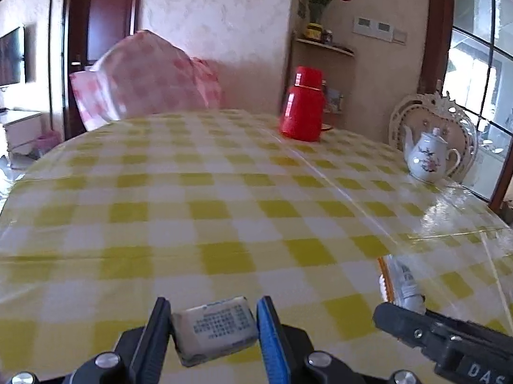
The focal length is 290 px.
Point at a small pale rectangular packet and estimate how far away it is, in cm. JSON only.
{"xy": [215, 330], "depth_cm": 11.4}
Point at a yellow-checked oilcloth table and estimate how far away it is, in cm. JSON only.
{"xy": [216, 216], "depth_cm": 41.6}
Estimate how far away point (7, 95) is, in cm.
284.1
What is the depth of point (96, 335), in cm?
23.2
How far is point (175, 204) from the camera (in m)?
0.438
